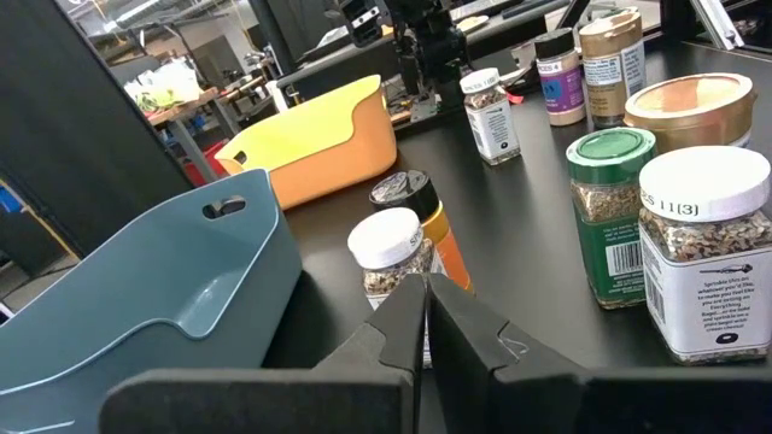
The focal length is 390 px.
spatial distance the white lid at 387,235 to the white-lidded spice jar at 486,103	29.2 centimetres
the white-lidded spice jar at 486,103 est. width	4.9 centimetres
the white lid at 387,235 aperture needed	4.2 centimetres
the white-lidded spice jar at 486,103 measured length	11.1 centimetres
